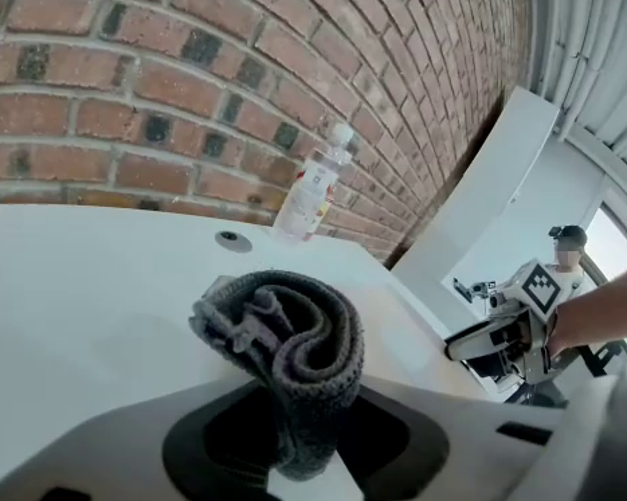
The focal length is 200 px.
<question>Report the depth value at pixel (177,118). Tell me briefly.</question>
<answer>21.5 cm from the camera.</answer>
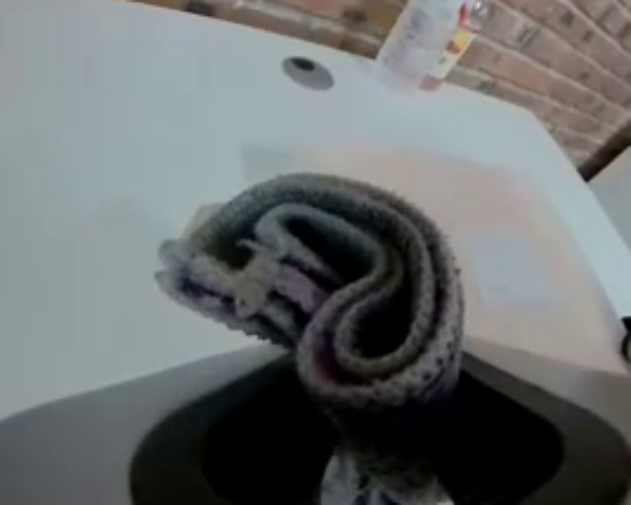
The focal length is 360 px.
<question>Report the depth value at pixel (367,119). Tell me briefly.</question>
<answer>34.5 cm from the camera.</answer>
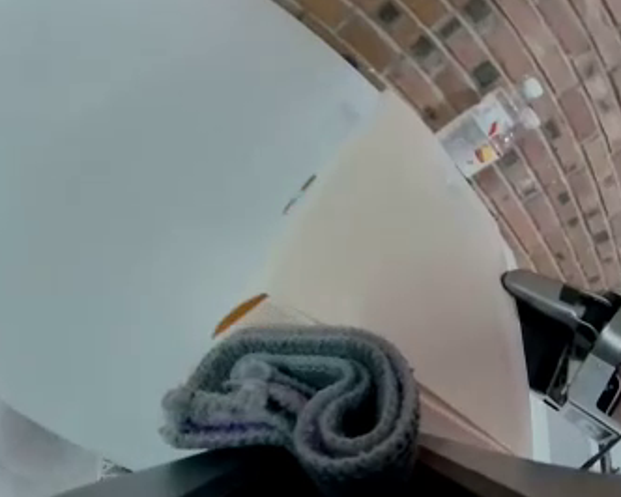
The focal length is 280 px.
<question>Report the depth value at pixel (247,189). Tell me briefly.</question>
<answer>19.3 cm from the camera.</answer>
